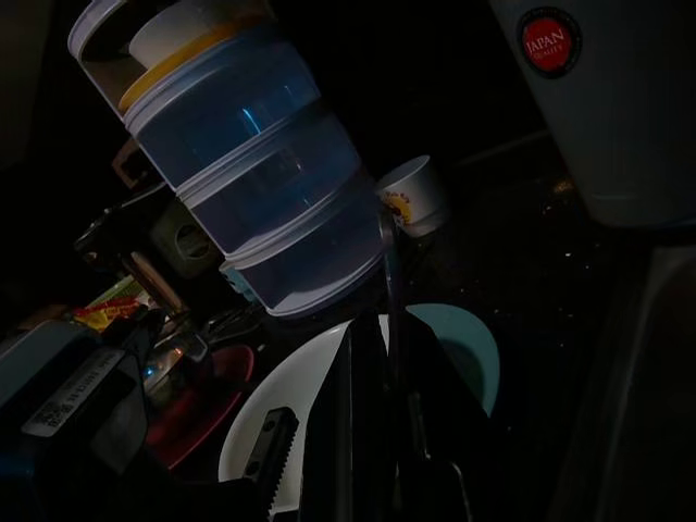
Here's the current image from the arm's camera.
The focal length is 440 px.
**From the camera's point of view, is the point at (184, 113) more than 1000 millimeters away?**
Nope.

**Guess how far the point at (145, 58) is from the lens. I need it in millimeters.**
Approx. 509 millimeters.

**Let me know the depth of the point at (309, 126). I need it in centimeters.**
Approx. 54 centimeters.

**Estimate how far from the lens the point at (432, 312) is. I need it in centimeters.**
Approx. 36 centimeters.

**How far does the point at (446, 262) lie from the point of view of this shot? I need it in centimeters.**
Approx. 47 centimeters.

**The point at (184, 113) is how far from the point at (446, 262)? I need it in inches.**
Approx. 14 inches.

